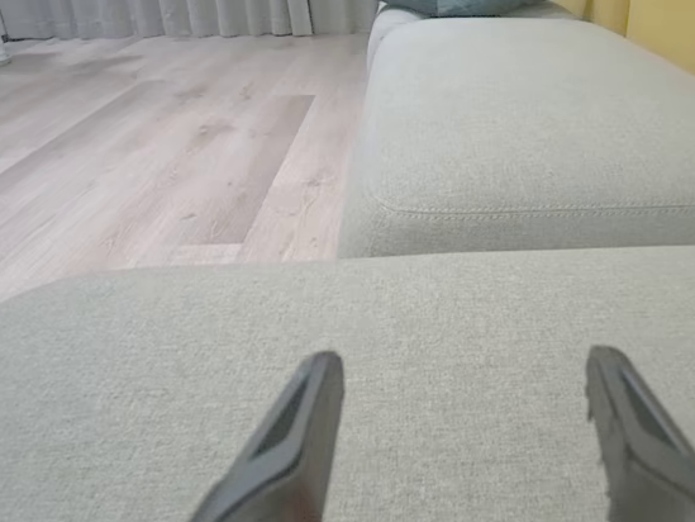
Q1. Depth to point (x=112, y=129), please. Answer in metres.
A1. 2.116 m

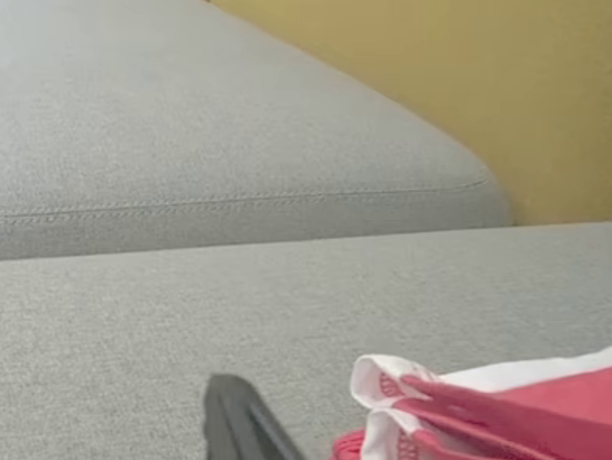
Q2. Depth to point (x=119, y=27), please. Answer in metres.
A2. 1.076 m

